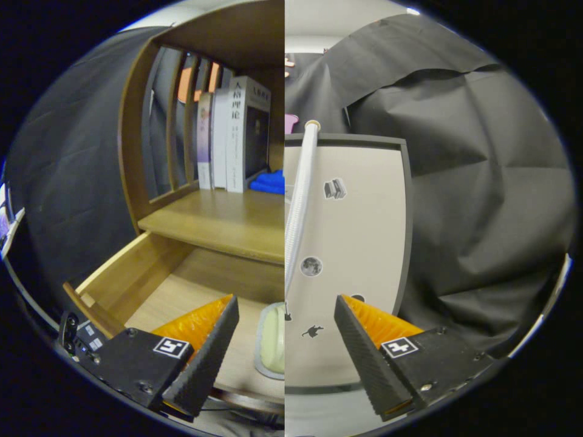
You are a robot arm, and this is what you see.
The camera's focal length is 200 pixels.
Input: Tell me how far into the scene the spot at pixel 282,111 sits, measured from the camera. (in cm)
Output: 42.4 cm
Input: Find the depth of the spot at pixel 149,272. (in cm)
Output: 23.9 cm
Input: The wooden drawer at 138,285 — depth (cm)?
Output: 21.2 cm
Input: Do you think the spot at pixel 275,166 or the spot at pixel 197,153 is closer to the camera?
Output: The spot at pixel 197,153
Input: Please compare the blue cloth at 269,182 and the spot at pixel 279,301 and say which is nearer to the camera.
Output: The spot at pixel 279,301
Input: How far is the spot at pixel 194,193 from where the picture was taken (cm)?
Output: 35.0 cm
